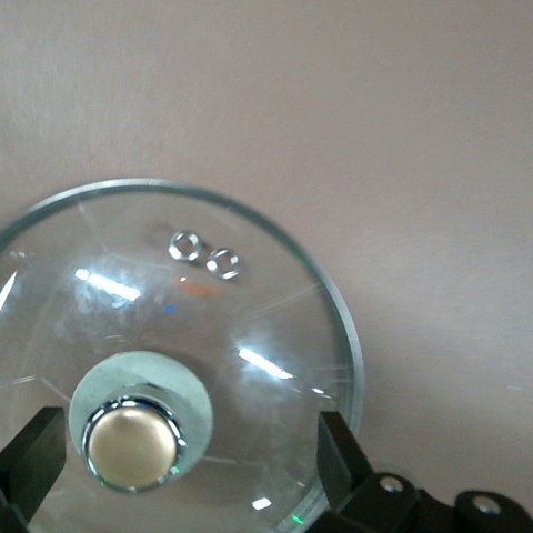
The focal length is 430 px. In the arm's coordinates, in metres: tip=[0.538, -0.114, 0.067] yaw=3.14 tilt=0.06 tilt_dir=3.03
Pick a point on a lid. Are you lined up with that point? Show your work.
Lid: pixel (143, 361)
Where the gripper would land: (192, 388)
Offset right in the picture ≈ -0.024 m
Offset up in the picture ≈ 0.014 m
Picture right, in the arm's axes = (cos(yaw), sin(yaw)) = (cos(3.14), sin(3.14)) = (-1.000, 0.002)
Picture up, in the arm's axes = (-sin(yaw), cos(yaw)) = (-0.002, -1.000)
Move = offset right * picture right + offset up * picture up = -0.024 * (-1.000, 0.002) + 0.014 * (-0.002, -1.000) = (0.024, -0.014) m
Target = tip + move = (0.538, -0.114) + (0.024, -0.014) = (0.562, -0.128) m
Distance to move = sqrt(0.024^2 + (-0.014)^2) = 0.028 m
Lined up (within 0.02 m)? 0.028 >= 0.02, so no
